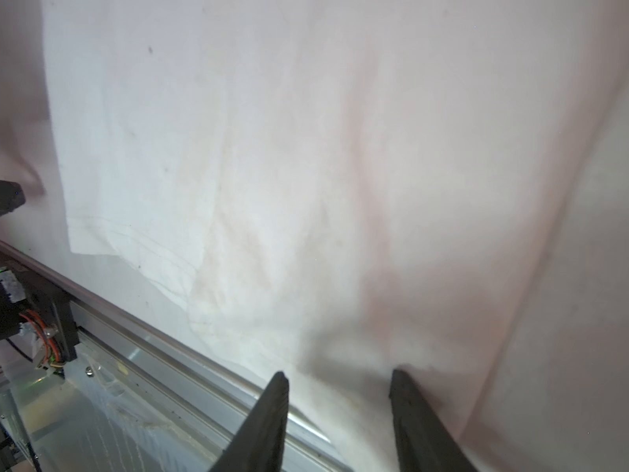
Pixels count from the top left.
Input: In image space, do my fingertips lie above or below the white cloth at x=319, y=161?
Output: Below.
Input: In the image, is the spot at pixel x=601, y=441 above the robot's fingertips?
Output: No.
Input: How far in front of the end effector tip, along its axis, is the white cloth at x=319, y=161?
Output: 0.023 meters.
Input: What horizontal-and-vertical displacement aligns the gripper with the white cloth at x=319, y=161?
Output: Left: 0.005 meters; up: 0.069 meters.
